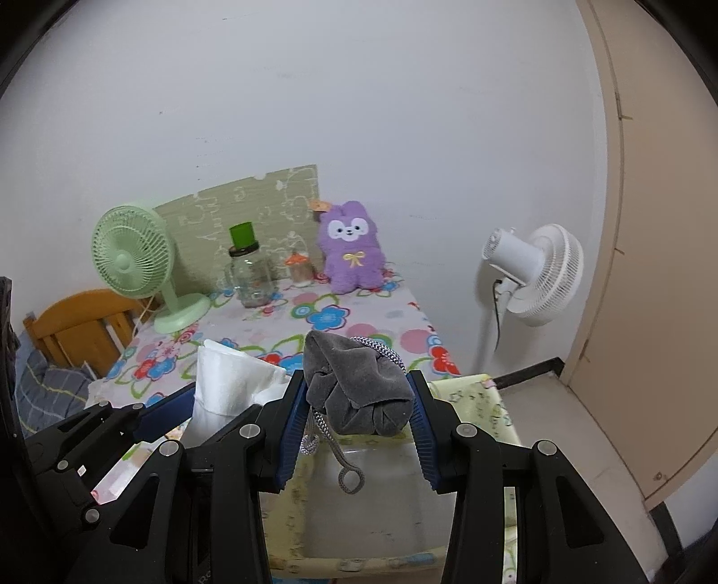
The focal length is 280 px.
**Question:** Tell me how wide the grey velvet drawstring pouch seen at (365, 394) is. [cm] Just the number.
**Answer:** 4.1

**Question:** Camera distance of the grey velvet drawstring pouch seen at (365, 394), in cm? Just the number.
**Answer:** 9.5

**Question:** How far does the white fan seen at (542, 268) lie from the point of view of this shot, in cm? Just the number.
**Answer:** 57.5

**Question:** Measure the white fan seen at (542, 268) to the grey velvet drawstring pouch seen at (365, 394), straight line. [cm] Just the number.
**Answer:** 67.8

